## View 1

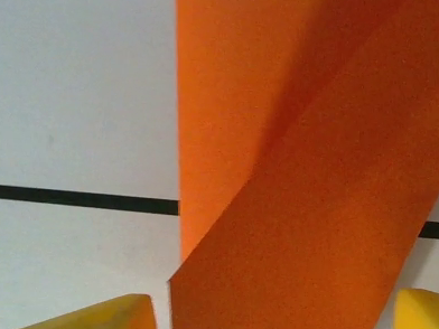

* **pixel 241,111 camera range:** 4.0 in.
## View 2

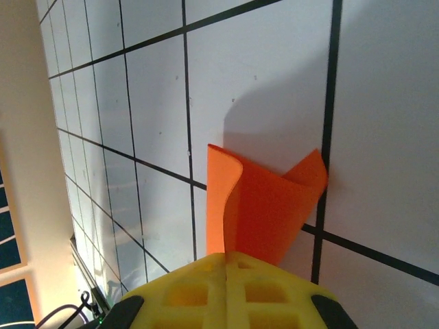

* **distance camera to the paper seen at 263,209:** 5.1 in.
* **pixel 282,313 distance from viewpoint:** 2.3 in.
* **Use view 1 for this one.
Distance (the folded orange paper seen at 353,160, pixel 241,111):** 1.1 in.
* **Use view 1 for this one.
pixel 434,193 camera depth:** 3.6 in.
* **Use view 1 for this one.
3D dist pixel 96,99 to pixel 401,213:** 3.0 in.
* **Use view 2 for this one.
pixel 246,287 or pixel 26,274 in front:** Pixel 246,287.
